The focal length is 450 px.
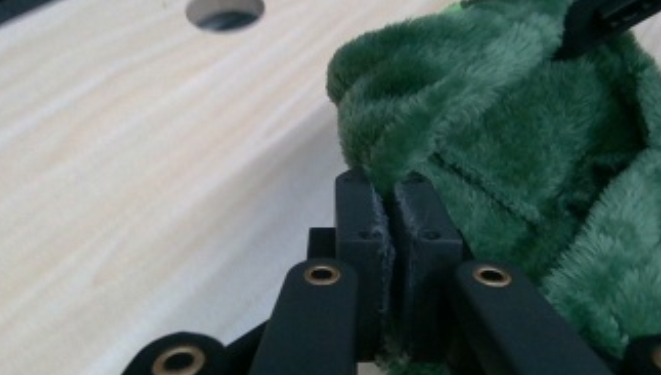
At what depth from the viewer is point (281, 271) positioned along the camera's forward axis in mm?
183

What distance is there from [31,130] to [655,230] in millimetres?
257

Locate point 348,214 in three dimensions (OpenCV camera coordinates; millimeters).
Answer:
(4, 5, 88)

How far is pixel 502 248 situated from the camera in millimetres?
134

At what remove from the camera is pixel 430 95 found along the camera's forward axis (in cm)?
10.2

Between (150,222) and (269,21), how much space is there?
0.150m

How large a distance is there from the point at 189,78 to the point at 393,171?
0.176 m

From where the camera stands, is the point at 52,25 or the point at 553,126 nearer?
the point at 553,126

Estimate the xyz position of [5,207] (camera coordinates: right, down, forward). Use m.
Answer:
(-0.142, 0.009, 0.196)

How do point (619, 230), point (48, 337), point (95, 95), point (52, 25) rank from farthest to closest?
point (52, 25) > point (95, 95) > point (48, 337) > point (619, 230)

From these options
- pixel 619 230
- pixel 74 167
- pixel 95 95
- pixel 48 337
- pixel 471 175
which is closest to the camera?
pixel 619 230

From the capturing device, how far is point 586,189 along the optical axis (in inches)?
5.83

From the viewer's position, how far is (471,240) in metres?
0.132

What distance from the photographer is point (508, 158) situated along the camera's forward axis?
0.144m

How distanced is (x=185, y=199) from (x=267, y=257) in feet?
0.157

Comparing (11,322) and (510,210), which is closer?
(510,210)

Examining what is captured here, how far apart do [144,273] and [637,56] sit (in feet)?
0.658

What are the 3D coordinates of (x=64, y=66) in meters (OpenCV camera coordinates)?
(-0.148, -0.068, 0.248)

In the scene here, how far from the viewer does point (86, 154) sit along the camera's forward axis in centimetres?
21.4

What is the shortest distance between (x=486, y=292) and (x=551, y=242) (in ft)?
0.254

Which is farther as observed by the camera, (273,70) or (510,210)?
(273,70)

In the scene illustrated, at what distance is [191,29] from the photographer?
0.269m

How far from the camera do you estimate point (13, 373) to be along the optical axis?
15.9 cm
